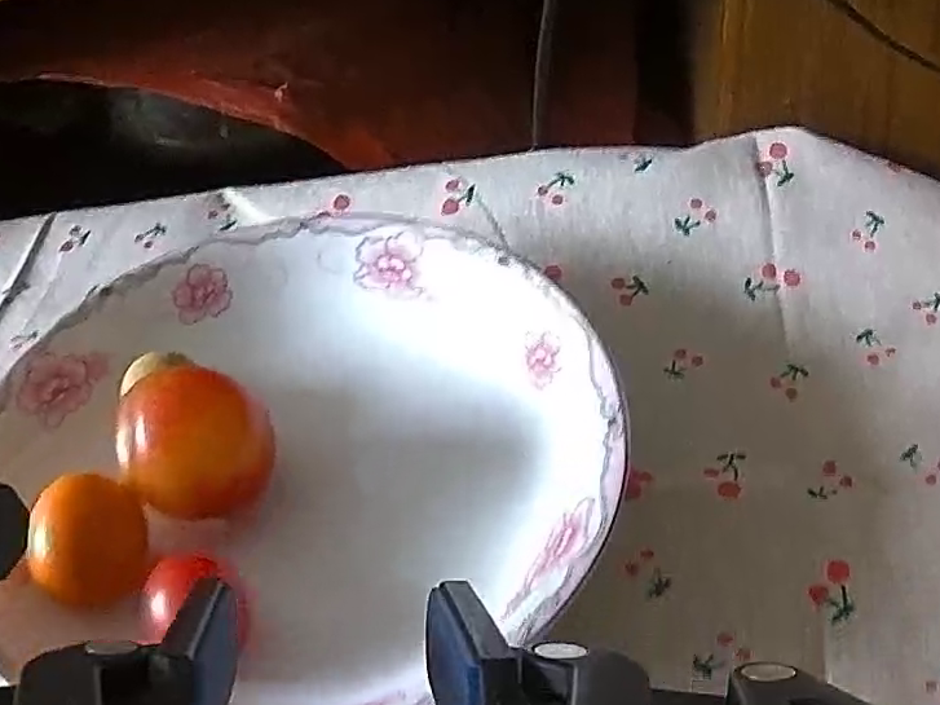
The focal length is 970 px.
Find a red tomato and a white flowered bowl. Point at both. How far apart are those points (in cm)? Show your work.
Red tomato: pixel (194, 441), depth: about 24.0 cm
White flowered bowl: pixel (446, 406), depth: about 27.4 cm
Gap in the image plane: about 6.8 cm
Depth gap = 27.4 - 24.0 = 3.4 cm
Distance = sqrt(gap in the image plane^2 + depth gap^2) = sqrt(6.8^2 + 3.4^2) = 7.6 cm
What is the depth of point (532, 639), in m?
0.190
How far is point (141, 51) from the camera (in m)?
0.407
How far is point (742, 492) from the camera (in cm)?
24.1
